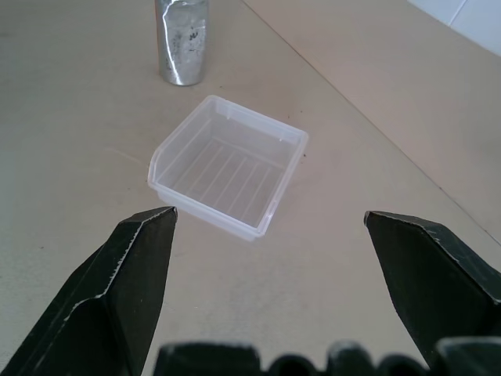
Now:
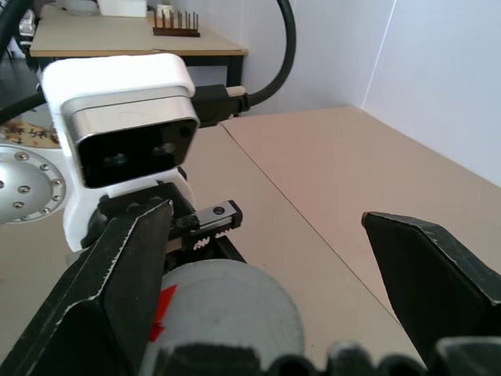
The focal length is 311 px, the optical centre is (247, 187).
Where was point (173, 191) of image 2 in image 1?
moved
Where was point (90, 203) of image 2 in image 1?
out of view
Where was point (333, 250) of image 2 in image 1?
[283, 47]
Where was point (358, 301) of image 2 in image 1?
[298, 76]
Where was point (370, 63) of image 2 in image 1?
out of view
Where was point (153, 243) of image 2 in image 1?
on the gripper
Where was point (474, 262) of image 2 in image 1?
on the gripper
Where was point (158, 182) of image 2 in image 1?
out of view
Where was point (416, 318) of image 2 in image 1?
on the gripper
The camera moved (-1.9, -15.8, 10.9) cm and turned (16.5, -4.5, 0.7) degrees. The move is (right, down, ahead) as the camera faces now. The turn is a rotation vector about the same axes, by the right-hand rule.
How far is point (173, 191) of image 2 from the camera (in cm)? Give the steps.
Same point in image 1: it moved, so can't triangulate
Depth ≈ 14.1 cm
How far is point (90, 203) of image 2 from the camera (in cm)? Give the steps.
Same point in image 1: out of view, so can't triangulate
Depth ≈ 13.6 cm
